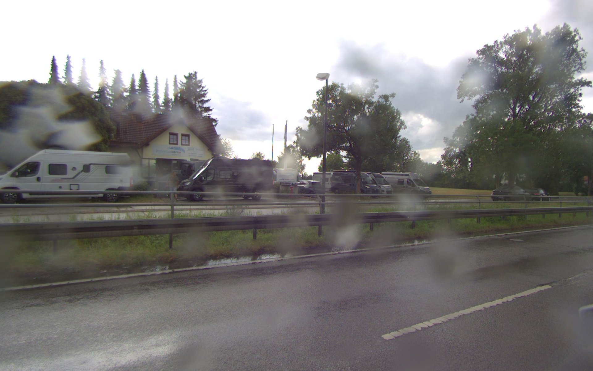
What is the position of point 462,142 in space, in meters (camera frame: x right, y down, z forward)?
(23.72, -6.38, 44.17)

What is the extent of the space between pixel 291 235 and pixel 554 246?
702 cm

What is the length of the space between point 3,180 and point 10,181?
0.83 feet

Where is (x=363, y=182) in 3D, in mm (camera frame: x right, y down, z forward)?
(6268, -453, 29319)

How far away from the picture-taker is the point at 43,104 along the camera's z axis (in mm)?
16480

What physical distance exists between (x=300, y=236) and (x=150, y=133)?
2532 centimetres

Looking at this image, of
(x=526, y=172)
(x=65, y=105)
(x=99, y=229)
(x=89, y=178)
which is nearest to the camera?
(x=99, y=229)

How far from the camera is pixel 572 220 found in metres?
15.3

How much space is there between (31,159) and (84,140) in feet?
13.8

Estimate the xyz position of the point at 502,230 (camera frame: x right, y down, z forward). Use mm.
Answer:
(7378, 1469, 11012)

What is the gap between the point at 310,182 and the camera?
27334mm

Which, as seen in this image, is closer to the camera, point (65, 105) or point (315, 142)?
point (65, 105)

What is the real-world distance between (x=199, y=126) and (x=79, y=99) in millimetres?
16502

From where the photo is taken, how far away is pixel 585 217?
16.7 meters

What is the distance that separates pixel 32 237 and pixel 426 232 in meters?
9.80

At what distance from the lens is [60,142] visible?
17599mm

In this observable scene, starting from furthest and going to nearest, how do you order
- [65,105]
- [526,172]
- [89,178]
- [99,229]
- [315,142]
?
[526,172] > [315,142] > [65,105] > [89,178] > [99,229]

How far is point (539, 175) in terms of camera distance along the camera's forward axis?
5633cm

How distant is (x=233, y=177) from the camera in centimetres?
2013

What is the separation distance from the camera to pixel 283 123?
2701cm

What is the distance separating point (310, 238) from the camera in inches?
315

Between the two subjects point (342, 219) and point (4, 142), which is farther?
point (4, 142)

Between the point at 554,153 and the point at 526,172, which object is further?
the point at 554,153
